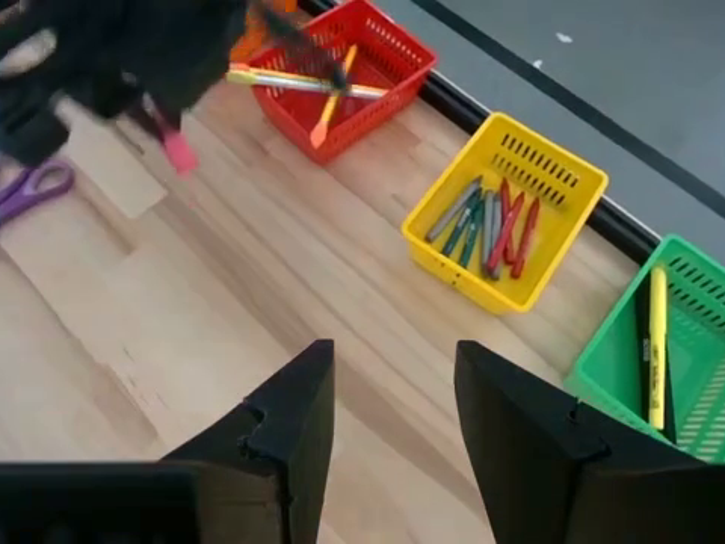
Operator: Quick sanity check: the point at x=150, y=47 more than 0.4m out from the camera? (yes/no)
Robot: no
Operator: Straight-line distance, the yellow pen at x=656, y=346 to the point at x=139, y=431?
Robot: 0.398m
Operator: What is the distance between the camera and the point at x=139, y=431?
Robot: 0.359m
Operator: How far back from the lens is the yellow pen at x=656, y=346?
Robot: 0.382m
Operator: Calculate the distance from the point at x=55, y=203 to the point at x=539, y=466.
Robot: 0.479m
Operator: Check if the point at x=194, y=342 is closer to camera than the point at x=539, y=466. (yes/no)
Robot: no
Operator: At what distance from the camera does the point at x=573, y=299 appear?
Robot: 0.427m
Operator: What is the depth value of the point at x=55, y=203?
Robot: 0.432m
